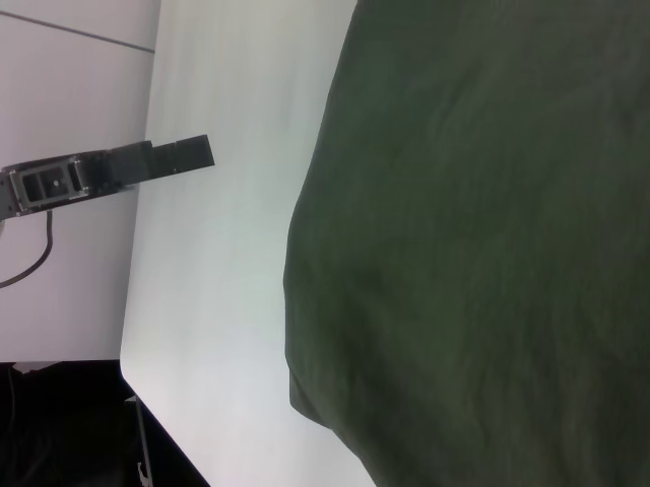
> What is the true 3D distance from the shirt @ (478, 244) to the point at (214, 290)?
approx 32.0 centimeters
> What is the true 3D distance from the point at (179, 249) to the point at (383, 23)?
approx 36.4 centimeters
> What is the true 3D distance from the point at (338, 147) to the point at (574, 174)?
approx 16.1 centimeters
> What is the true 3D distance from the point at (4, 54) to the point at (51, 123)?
approx 8.9 centimeters
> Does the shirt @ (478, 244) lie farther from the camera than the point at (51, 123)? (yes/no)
No.
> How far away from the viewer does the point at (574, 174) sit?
About 24.9 centimeters from the camera.
